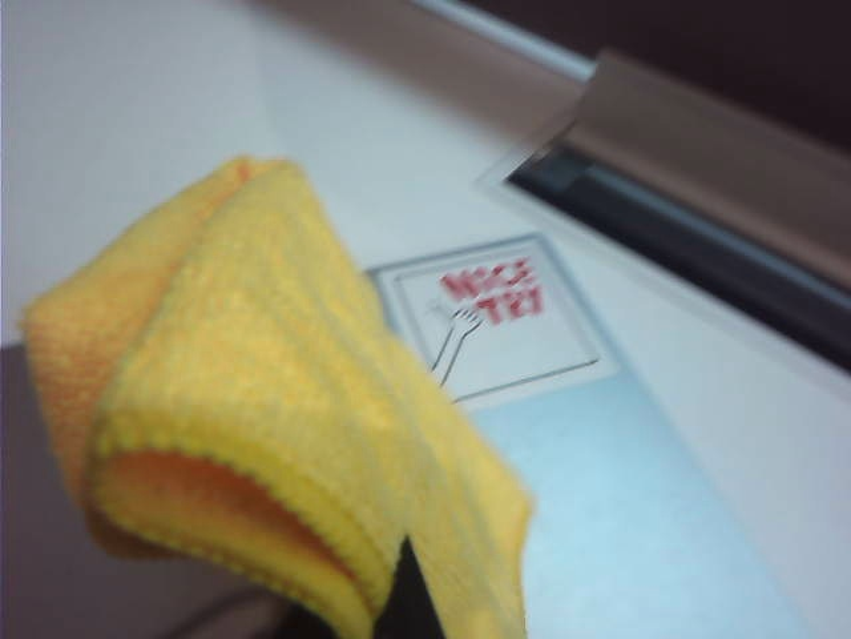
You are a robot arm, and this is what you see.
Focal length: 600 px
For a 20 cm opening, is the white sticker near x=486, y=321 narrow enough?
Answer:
yes
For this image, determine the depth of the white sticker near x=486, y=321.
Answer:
29.0 cm
